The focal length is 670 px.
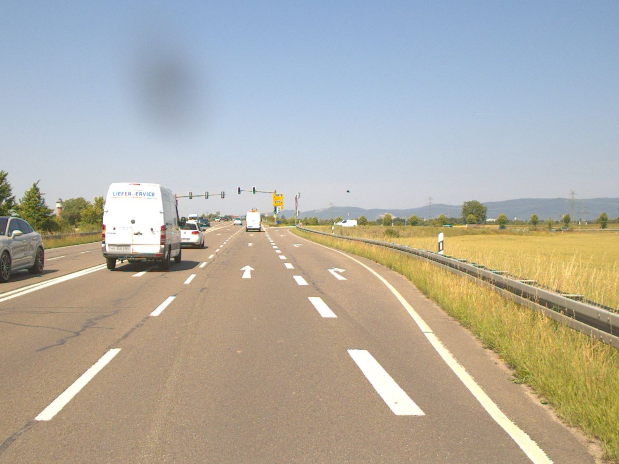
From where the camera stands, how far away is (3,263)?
1695 centimetres

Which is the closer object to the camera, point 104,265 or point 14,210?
point 104,265

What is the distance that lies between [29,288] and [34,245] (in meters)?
4.76

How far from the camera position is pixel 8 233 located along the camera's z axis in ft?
59.6

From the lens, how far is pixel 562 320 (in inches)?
292

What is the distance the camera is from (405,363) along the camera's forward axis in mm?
7384

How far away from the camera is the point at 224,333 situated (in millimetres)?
9177

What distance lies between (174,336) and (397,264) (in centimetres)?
1483

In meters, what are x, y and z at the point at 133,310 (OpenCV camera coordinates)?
(-3.04, 1.29, 11.45)

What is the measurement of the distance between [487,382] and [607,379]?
4.45 feet

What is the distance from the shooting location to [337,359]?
24.9ft

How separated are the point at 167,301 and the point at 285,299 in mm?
2339

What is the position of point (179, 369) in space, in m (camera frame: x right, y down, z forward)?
(-1.35, 1.36, 6.90)

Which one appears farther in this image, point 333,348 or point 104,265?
point 104,265

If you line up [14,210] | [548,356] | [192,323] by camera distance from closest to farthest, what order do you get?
[548,356] → [192,323] → [14,210]

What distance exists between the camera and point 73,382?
250 inches

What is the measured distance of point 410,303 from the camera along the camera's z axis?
42.8 ft

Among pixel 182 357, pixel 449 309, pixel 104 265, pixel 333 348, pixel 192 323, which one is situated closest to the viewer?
pixel 182 357

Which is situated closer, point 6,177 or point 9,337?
point 9,337

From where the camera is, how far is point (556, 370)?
635cm

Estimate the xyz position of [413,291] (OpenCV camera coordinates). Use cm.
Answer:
(238, 131, 1539)

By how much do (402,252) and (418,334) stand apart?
13.2 meters

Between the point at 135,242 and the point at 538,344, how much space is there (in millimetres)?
14530
